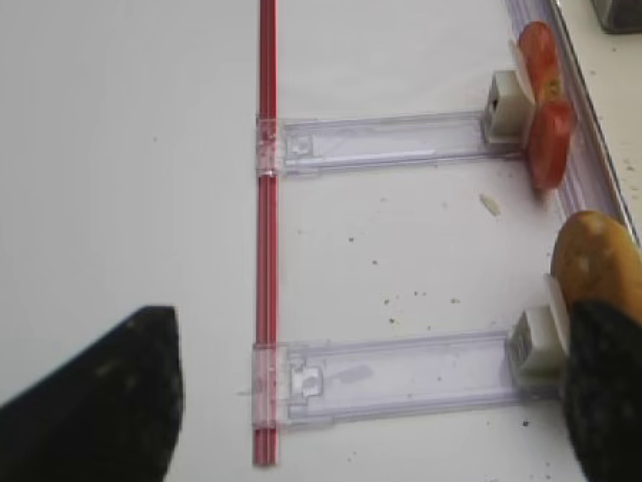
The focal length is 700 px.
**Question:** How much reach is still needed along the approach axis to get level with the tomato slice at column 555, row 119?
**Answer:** 9.2 inches

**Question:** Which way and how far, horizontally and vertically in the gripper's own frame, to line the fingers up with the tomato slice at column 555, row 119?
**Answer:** right by 3.7 inches / down by 1.0 inches

